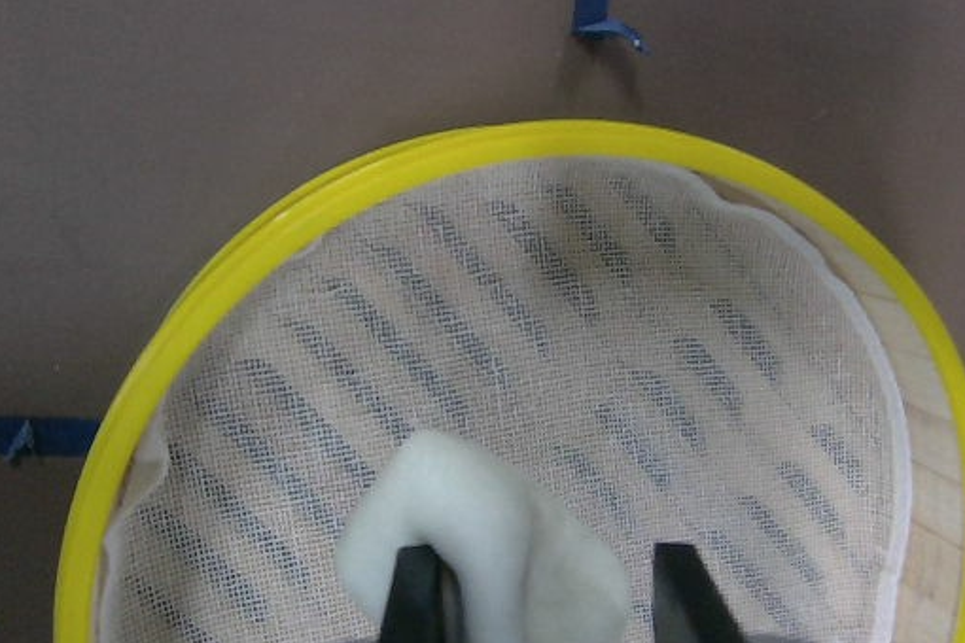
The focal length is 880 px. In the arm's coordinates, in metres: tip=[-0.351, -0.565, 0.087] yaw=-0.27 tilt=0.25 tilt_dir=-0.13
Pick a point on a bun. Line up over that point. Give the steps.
Bun: at (521, 556)
Spot straight below the gripper: (535, 587)
Error right in the image: about -0.004 m
Error up in the image: about 0.007 m
Image right, in the arm's axes = (cos(yaw), sin(yaw)) = (cos(-0.27), sin(-0.27)) = (0.964, -0.267)
Image up, in the arm's axes = (-sin(yaw), cos(yaw)) = (0.267, 0.964)
Move = error right * image right + error up * image up = -0.004 * (0.964, -0.267) + 0.007 * (0.267, 0.964) = (-0.002, 0.008) m
Target = tip + move = (-0.351, -0.565) + (-0.002, 0.008) = (-0.353, -0.557) m
Distance to move = sqrt((-0.002)^2 + 0.008^2) = 0.008 m
Already lined up (within 0.02 m)? 0.008 < 0.02, so yes
